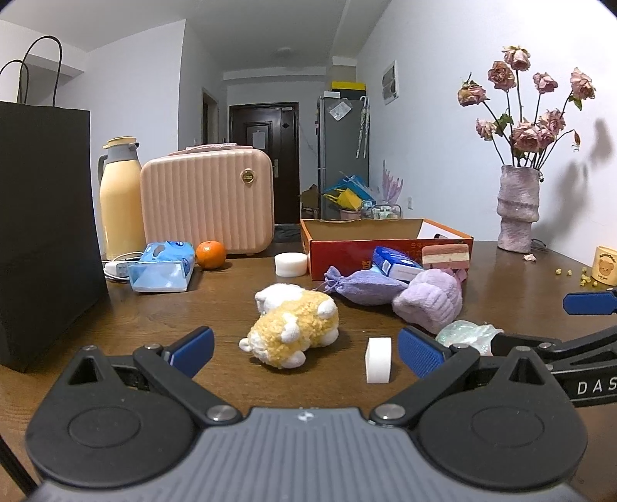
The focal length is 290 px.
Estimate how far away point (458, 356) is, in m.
0.09
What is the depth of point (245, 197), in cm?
59.2
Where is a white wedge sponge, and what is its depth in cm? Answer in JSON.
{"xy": [379, 360], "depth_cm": 24.4}
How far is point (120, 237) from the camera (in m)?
0.60
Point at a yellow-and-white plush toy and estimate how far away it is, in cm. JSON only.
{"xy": [293, 328], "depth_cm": 25.9}
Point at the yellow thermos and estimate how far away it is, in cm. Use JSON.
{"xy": [120, 200], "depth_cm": 57.7}
